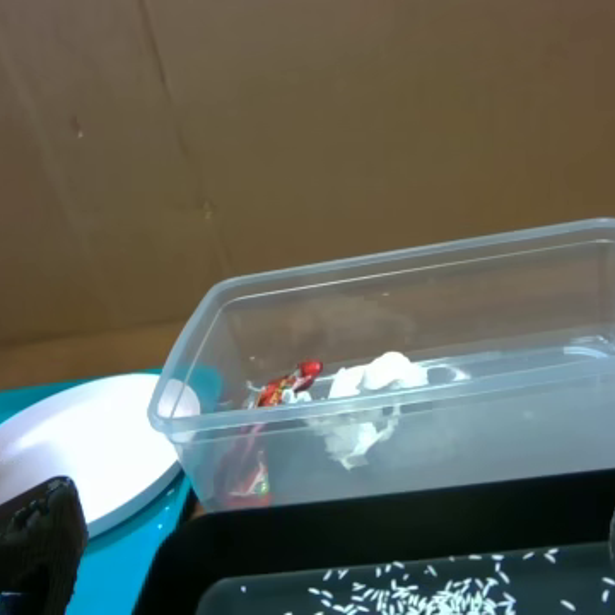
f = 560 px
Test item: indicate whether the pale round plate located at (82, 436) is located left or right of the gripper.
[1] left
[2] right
[1] left
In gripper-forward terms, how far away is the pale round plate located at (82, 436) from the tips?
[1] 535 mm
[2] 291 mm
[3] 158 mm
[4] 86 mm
[2] 291 mm
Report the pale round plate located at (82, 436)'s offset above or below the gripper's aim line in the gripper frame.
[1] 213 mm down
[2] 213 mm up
[1] 213 mm down
